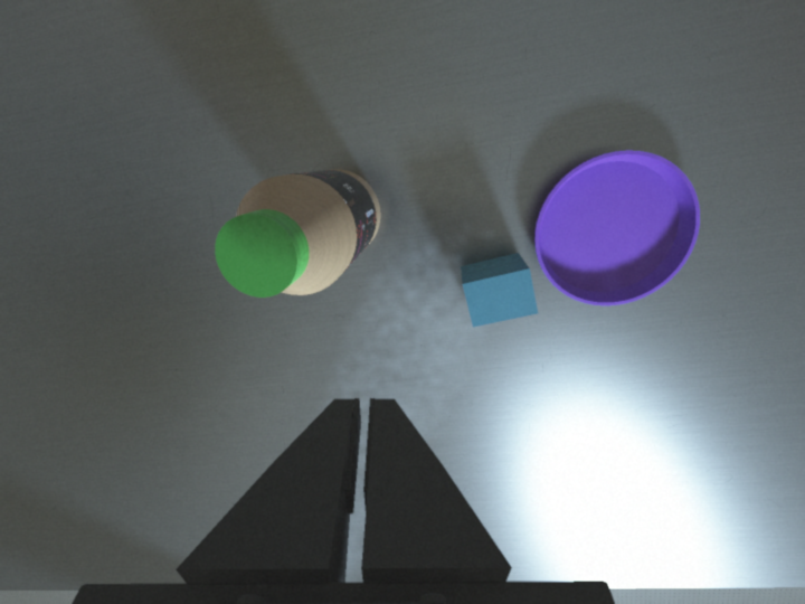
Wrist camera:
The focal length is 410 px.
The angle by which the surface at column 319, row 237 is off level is 60 deg.
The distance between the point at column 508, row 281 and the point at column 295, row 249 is 11.9 cm.
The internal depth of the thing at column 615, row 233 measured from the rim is 1.0 cm.
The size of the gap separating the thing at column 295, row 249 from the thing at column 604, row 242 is 9.0 cm.
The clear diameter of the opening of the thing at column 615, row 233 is 8.1 cm.
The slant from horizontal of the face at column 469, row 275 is 90 deg.
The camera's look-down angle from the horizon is 69 deg.
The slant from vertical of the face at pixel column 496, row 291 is 90 deg.
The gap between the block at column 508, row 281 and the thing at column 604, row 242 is 0.8 cm.
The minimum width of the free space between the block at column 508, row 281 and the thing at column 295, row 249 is 5.6 cm.
